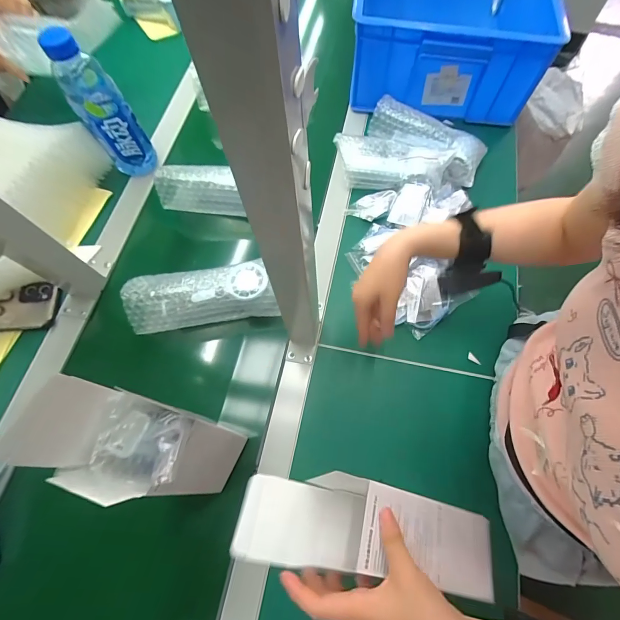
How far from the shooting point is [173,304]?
48.3cm

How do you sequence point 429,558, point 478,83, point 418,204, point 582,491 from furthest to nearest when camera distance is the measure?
point 478,83
point 418,204
point 429,558
point 582,491

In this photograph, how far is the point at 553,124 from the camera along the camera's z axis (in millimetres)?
773

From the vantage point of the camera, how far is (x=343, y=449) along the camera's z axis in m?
0.50

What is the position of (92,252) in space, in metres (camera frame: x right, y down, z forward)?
(-0.344, -0.092, 0.584)

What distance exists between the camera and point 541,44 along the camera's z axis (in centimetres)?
53.5

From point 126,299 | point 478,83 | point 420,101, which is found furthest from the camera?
point 420,101

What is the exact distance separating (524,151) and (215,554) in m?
1.27

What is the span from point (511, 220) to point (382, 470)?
36.6cm

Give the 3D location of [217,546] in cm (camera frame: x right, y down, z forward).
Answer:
(-20.5, 54.0, 80.7)

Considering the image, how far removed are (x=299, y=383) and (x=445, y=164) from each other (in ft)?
1.38

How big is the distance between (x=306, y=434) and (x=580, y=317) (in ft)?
1.25

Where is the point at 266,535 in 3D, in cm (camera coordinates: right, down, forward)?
(-4.0, 21.3, 33.0)

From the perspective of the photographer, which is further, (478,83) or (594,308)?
(478,83)

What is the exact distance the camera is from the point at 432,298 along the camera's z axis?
51.9cm

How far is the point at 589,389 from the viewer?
0.20 metres

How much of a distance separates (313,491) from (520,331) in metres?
0.33

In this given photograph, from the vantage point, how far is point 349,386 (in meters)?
0.51

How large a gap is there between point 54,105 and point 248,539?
76.1 cm

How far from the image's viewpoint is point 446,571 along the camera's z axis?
31.4cm

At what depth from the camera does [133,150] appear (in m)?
0.59

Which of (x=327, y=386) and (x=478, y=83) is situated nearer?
(x=327, y=386)

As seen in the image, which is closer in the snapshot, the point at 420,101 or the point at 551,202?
the point at 551,202
